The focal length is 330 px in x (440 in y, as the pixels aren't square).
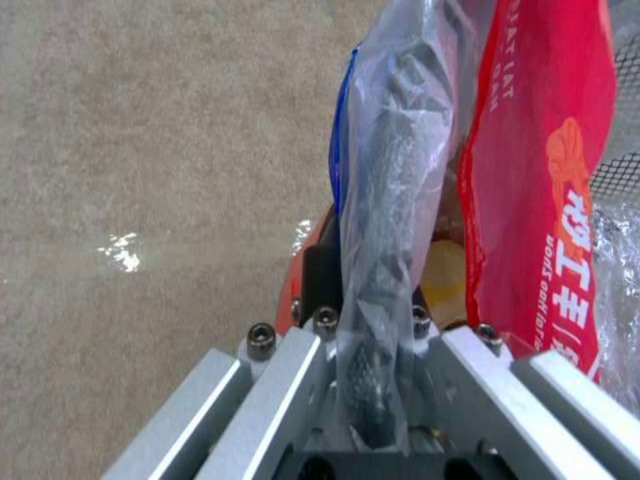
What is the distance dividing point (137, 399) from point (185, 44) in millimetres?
444

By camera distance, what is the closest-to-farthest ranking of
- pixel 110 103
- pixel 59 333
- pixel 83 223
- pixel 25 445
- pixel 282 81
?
1. pixel 25 445
2. pixel 59 333
3. pixel 83 223
4. pixel 110 103
5. pixel 282 81

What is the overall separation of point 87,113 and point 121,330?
0.868 feet

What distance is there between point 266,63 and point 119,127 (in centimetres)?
25.8

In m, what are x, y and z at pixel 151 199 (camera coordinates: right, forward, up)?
(-0.229, 0.446, 0.041)

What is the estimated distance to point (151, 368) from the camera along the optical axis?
37.0 centimetres

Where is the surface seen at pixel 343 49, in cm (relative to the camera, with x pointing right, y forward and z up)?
(5.0, 65.7, 28.7)

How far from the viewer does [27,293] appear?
1.216ft

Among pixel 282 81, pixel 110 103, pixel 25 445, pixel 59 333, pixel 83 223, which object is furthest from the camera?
pixel 282 81

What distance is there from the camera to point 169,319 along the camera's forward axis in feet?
1.290

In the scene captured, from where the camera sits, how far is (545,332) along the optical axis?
0.382 ft

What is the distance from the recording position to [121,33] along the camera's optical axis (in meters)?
0.547

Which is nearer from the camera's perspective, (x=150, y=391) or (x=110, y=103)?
(x=150, y=391)

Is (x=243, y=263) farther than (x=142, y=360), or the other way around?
(x=243, y=263)

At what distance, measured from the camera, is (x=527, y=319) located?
0.396ft

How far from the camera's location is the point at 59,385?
34.5cm

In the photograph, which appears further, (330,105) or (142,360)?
(330,105)

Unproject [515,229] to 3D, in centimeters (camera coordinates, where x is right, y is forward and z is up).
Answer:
(7.7, 12.7, 0.3)

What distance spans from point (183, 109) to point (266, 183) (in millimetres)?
163

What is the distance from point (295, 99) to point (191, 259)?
28.2 cm

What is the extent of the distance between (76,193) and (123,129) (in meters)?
0.097

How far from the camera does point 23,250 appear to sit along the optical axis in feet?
1.270

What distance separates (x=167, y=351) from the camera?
380 mm
